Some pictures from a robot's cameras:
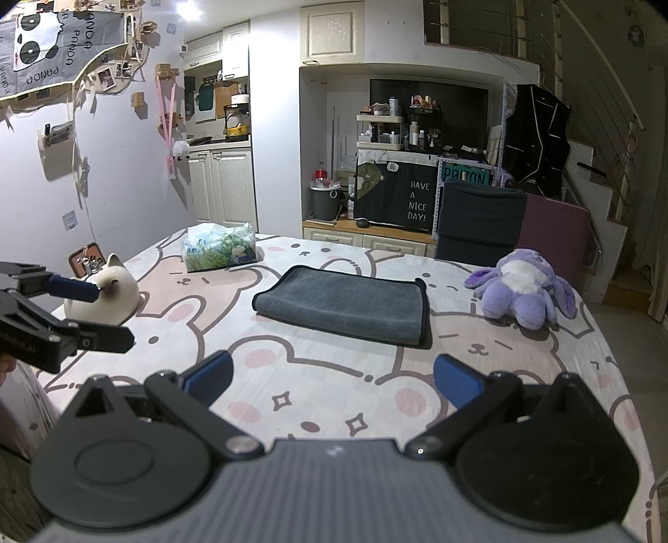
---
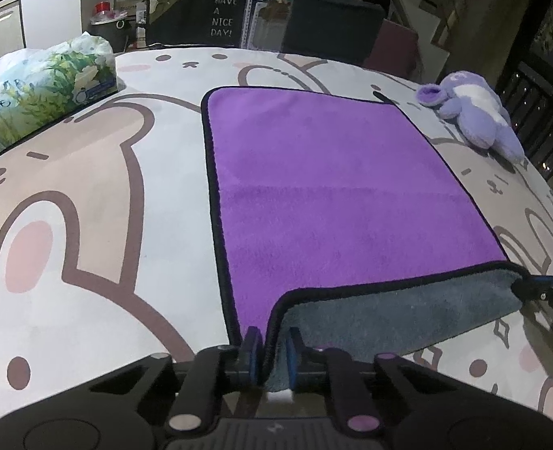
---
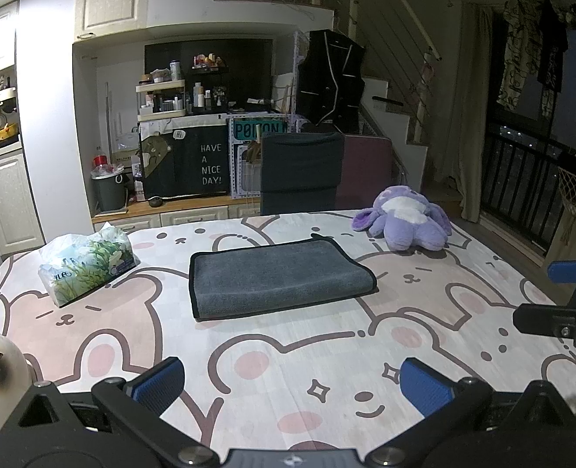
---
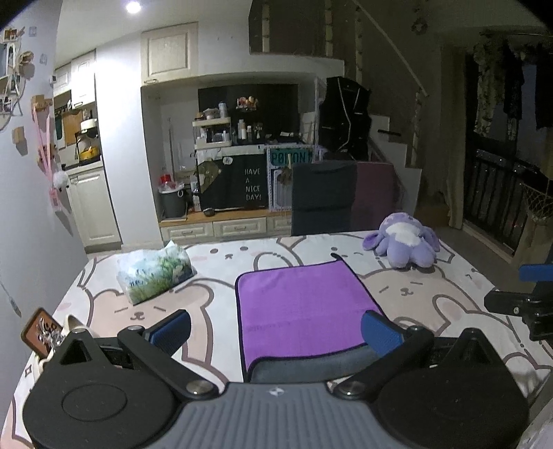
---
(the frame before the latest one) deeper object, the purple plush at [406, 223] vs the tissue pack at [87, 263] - The purple plush.
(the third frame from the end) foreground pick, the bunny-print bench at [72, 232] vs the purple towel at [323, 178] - The bunny-print bench.
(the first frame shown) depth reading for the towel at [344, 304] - 57.3 centimetres.
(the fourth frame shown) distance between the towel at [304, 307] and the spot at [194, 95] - 240.4 centimetres.
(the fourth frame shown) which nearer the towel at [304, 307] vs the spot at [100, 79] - The towel at [304, 307].
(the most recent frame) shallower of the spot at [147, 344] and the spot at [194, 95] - The spot at [147, 344].
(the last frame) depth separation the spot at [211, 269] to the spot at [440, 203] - 202.6 centimetres.
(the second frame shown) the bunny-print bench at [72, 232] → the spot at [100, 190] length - 4.5 centimetres.
